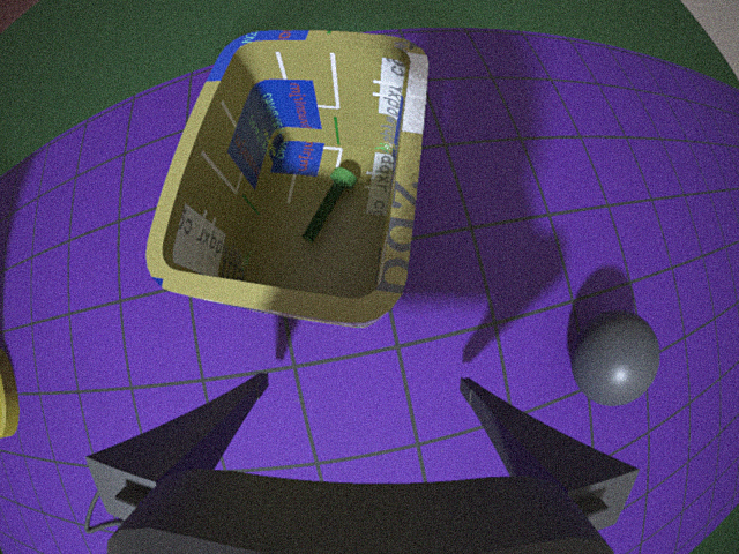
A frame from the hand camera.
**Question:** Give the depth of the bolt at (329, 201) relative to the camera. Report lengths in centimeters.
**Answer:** approx. 18.3 cm

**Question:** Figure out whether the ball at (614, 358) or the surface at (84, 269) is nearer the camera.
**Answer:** the ball at (614, 358)

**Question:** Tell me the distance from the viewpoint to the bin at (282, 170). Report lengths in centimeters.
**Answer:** approx. 19.7 cm

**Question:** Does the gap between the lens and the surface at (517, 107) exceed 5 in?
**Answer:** yes

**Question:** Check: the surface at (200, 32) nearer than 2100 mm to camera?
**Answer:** yes

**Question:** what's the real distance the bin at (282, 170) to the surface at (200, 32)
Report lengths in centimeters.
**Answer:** approx. 188.9 cm

